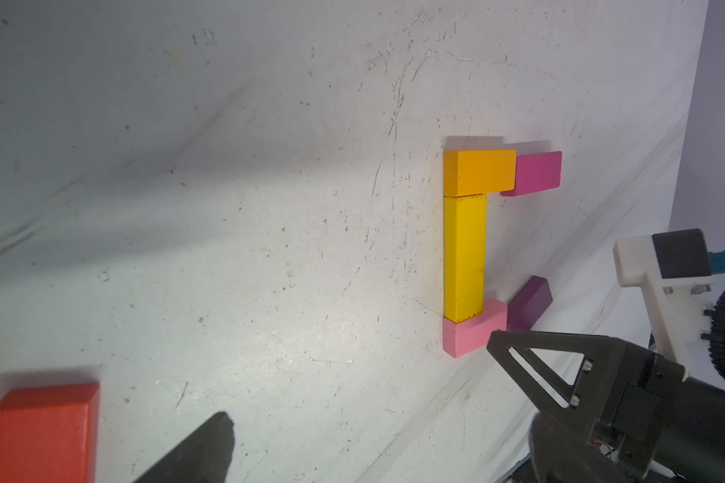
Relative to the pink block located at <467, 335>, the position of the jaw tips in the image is lower.
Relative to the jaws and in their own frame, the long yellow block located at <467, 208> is 2.3 inches right, 0.9 inches up and 5.7 inches forward.
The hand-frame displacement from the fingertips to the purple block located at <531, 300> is 5.4 inches right, 2.7 inches down and 6.7 inches forward.
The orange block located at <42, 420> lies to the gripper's left.
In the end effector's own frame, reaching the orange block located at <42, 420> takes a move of 5.6 inches left, 0.9 inches down and 0.8 inches forward.
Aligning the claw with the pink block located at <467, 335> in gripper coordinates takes 2.6 inches right and 2.8 inches down.
